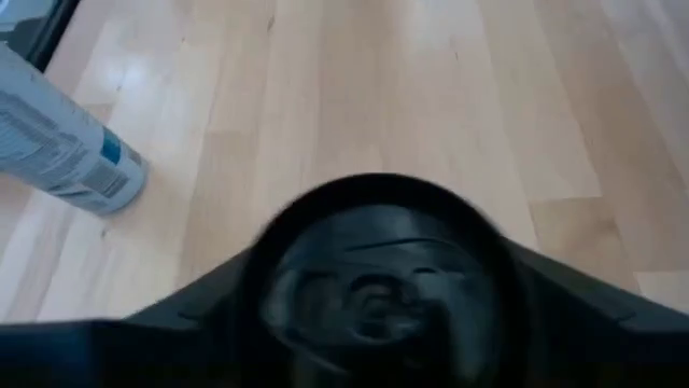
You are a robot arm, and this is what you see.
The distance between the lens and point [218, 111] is 29.5 centimeters.
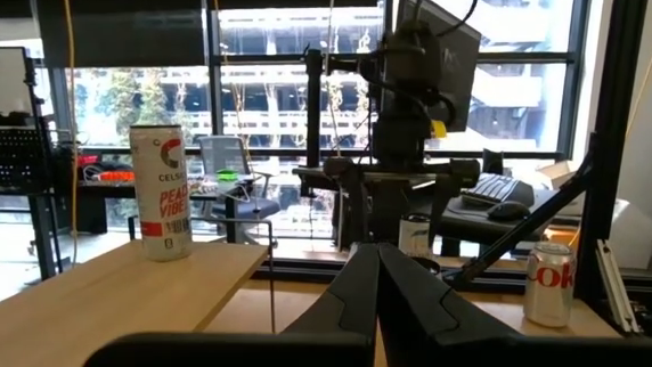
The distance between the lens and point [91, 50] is 346.3 centimeters.
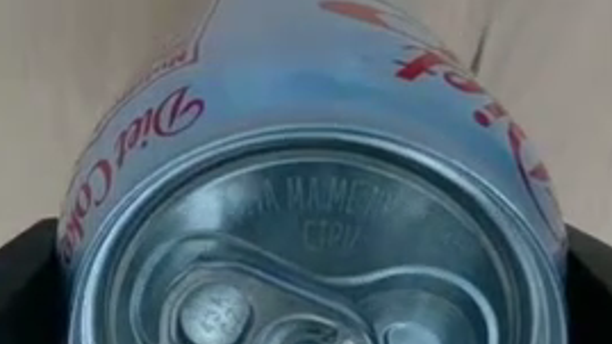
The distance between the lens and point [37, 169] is 20.4 centimeters.
